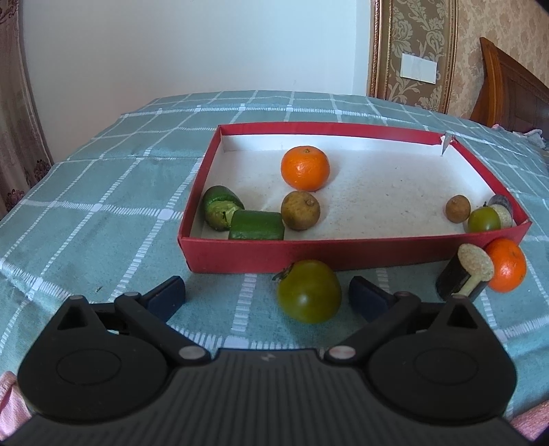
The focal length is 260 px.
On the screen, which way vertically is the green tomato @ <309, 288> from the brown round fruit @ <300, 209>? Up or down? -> Down
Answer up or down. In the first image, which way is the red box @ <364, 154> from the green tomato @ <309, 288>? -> Up
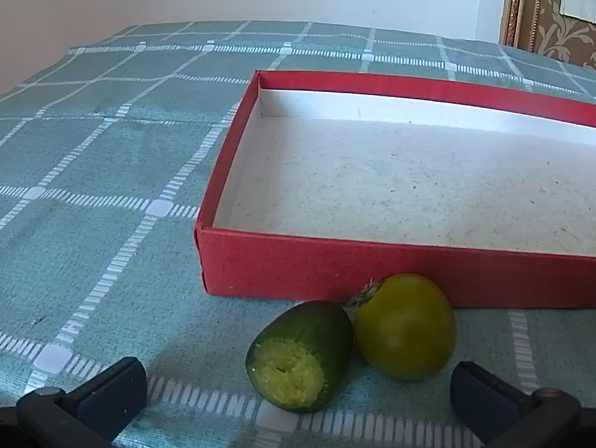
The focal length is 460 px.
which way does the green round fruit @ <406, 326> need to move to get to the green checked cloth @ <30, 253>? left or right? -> Left
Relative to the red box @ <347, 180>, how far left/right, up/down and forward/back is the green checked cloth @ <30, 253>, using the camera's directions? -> Left by 16.2 cm, down by 4.0 cm, back by 4.8 cm
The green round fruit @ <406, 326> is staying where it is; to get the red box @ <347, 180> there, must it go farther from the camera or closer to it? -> Closer
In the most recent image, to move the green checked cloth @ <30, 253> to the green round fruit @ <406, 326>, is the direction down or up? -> Down
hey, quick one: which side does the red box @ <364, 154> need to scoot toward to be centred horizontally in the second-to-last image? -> Left
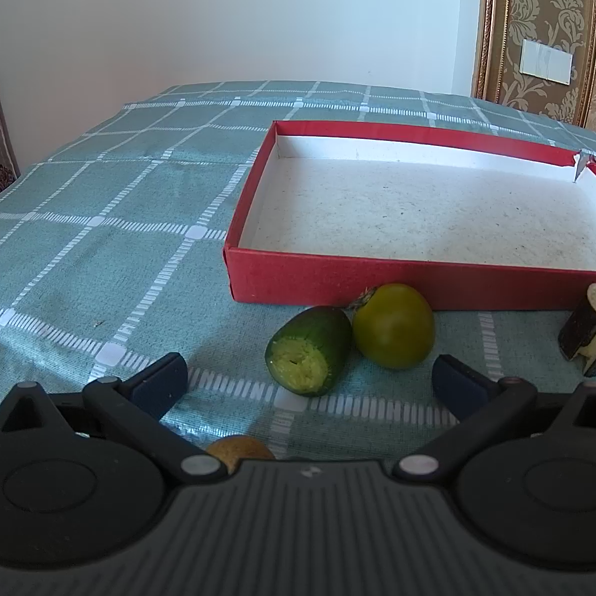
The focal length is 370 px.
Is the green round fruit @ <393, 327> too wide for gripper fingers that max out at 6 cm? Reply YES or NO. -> NO
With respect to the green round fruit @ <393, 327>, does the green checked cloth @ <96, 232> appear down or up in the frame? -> Up
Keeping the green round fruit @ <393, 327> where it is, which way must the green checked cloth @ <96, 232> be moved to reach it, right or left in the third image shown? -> Right
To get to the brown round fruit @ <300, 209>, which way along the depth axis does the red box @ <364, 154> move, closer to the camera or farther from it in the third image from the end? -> Closer
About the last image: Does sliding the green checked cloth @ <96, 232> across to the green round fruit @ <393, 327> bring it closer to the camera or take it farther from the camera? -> Closer
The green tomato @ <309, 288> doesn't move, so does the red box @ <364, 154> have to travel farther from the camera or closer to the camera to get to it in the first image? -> Closer
